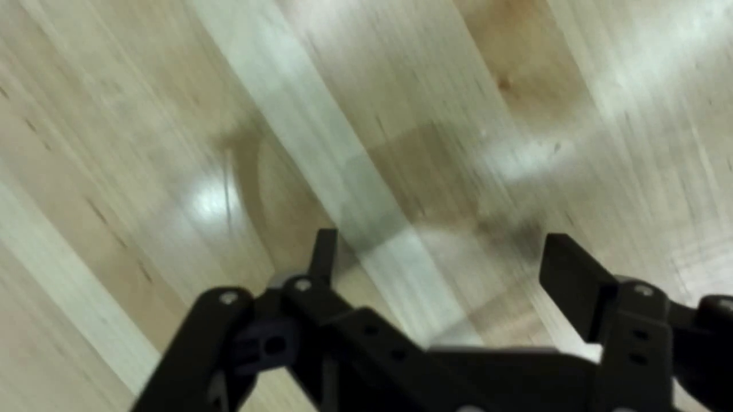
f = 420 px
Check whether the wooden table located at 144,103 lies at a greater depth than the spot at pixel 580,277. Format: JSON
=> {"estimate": true}
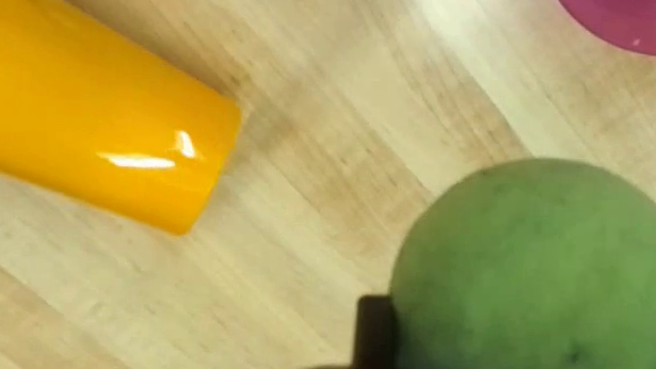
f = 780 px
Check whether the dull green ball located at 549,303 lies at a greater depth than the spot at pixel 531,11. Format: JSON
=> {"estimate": false}
